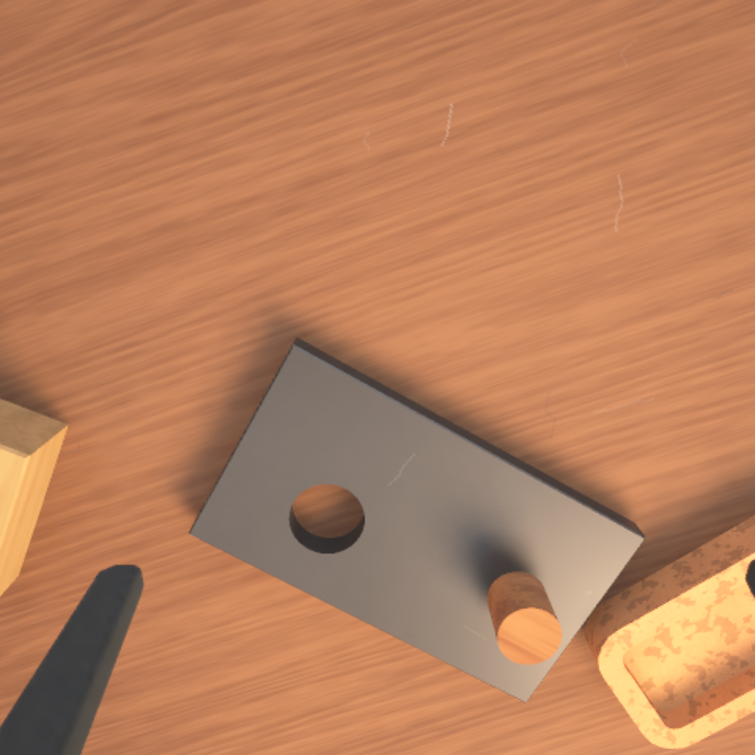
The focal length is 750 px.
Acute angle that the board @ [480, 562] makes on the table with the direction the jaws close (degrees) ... 30
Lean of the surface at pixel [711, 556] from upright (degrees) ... 0
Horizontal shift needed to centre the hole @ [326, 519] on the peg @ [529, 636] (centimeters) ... 6.3
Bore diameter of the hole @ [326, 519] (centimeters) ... 2.2
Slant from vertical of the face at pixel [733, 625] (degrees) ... 90
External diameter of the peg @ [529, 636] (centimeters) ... 1.8
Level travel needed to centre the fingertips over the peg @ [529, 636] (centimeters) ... 7.4
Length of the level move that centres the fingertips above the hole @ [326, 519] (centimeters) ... 4.7
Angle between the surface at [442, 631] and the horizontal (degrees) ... 0
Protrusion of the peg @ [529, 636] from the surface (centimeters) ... 2.0
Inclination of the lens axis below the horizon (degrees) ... 75
